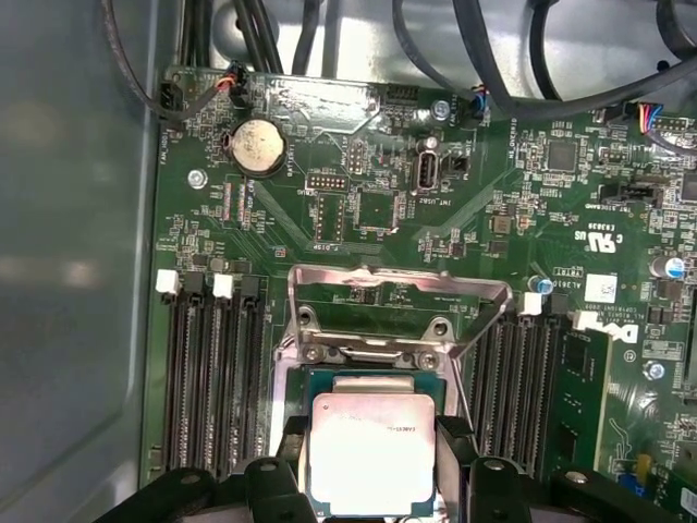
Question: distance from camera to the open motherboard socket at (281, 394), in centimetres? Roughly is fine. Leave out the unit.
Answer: 18

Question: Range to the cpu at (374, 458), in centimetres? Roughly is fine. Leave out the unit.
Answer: 15

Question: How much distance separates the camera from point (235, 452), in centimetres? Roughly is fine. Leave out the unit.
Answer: 18

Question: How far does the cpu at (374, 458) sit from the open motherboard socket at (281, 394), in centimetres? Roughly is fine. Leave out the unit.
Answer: 5

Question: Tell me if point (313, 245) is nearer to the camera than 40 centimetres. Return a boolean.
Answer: True

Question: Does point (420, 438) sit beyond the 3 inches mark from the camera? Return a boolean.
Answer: True

